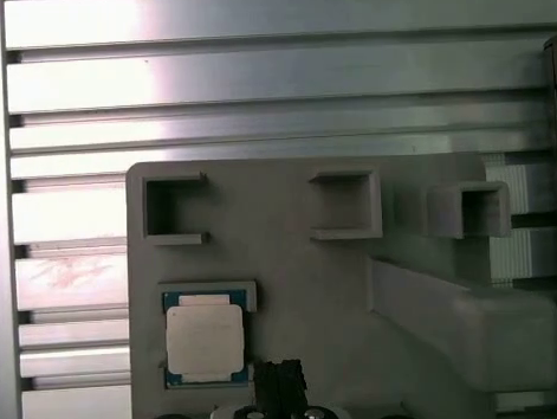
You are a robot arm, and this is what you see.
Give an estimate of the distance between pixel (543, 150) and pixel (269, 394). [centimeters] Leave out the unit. 25.6
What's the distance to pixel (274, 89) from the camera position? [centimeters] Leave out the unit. 28.8
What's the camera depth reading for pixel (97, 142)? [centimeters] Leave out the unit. 27.9
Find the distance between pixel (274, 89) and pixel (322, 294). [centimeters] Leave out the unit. 12.8
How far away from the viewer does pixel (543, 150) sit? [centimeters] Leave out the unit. 30.4
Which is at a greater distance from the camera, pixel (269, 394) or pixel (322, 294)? pixel (322, 294)
